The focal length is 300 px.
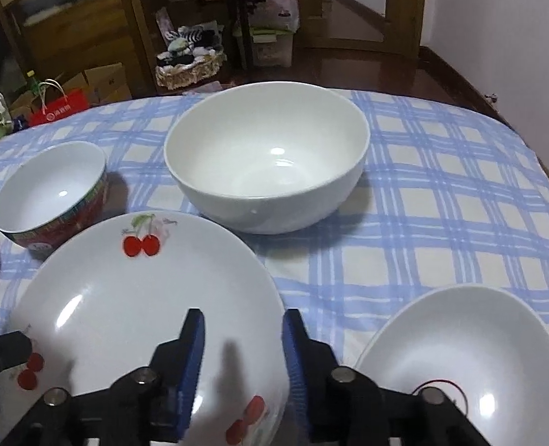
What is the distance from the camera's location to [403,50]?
1616mm

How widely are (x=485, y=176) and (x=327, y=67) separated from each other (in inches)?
57.54

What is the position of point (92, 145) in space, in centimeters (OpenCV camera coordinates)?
(-15.7, -7.0, 22.4)

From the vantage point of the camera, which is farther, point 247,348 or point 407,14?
point 407,14

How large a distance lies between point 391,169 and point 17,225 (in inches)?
12.84

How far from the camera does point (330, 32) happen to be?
1.64 m

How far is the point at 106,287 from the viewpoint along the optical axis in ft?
0.59

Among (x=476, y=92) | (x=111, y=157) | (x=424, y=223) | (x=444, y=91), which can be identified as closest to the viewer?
(x=424, y=223)

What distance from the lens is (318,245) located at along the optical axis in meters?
0.20

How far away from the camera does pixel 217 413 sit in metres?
0.12

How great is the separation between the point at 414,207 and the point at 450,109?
0.671 feet

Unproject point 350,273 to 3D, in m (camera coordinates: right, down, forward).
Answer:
(0.047, 0.030, 0.180)

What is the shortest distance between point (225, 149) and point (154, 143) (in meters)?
0.10

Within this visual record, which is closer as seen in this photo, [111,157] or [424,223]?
[424,223]

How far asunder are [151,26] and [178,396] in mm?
1394

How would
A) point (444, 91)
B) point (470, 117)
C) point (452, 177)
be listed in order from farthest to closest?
point (444, 91)
point (470, 117)
point (452, 177)

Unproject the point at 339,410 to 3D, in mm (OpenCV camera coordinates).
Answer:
(18, 48, 66)

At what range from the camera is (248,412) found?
4.66 inches

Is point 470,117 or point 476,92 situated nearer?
point 470,117

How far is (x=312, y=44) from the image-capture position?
5.349ft

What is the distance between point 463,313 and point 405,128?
21.5 centimetres

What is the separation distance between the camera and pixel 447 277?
0.17m

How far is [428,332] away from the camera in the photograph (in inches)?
5.07
